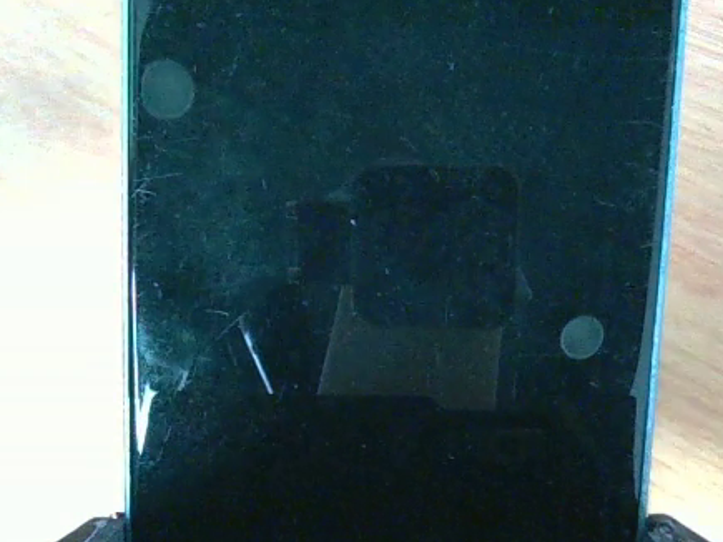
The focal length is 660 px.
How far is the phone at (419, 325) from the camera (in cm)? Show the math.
Actual size ≈ 6.9 cm
Opposite edges: (132, 325), (657, 325)
Size in pixels = 657 − 132 = 525 px
Depth = focal length × actual size / size in pixels = 660 × 6.9 / 525 = 8.7 cm
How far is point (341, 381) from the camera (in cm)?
8.8
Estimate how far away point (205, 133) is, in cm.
8.4
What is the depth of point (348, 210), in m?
0.09
